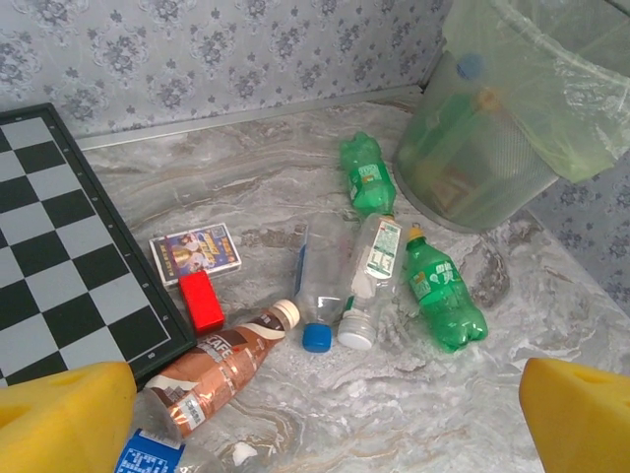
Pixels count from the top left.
Camera-to-small red block located at <202, 301> range? Measure in millimetres. Format: JSON
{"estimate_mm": 395}
Camera-to-spot at <205, 400> range? Measure in millimetres. Format: JSON
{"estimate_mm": 321}
Camera-to-card box located at <195, 251> range? Measure in millimetres. Format: JSON
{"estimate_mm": 436}
Camera-to-chessboard located at <69, 246> range? Measure in millimetres. Format: JSON
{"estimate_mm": 377}
Camera-to-spot at <184, 228> range? Measure in millimetres. Format: JSON
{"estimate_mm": 469}
